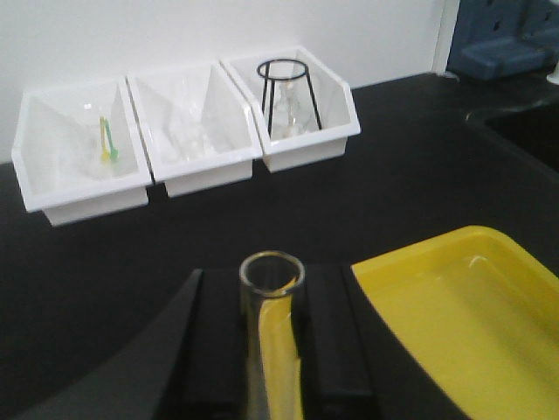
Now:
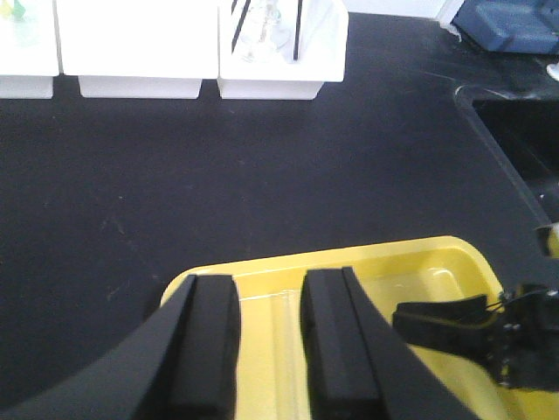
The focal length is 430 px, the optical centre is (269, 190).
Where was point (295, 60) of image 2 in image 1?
[320, 130]
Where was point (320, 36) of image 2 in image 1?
[333, 106]
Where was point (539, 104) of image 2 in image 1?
[549, 107]
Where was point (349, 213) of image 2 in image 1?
[397, 227]
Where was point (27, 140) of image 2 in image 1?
[138, 234]
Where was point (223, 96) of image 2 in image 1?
[271, 170]
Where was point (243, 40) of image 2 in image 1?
[276, 127]
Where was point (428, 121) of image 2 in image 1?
[447, 145]
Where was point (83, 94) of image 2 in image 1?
[170, 196]
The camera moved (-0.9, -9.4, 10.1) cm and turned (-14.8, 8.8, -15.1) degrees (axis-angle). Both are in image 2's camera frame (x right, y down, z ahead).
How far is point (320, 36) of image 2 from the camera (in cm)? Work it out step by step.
Same point in image 1: (333, 106)
Lens distortion: small
Corrected for the turn = (333, 106) rotated by (14.8, -8.8, 15.1) degrees = (306, -2)
Shift in y = -2 - 36 = -38 px
Pixels from centre = -2 - 190 = -192 px
Depth = (focal length * move down - pixels from centre * move ahead) / shift = (430 * (-9.4) - (-192) * 10.1) / (-38) = (-4042 - (-1939.2)) / (-38) = -2102.8 / (-38) = 55.3 cm
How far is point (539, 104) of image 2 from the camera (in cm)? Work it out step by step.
Same point in image 1: (549, 107)
Lens distortion: small
Corrected for the turn = (549, 107) rotated by (14.8, -8.8, 15.1) degrees = (502, 66)
Shift in y = 66 - 104 = -38 px
Pixels from centre = 66 - 190 = -124 px
Depth = (focal length * move down - pixels from centre * move ahead) / shift = (430 * (-9.4) - (-124) * 10.1) / (-38) = (-4042 - (-1252.4)) / (-38) = -2789.6 / (-38) = 73.4 cm
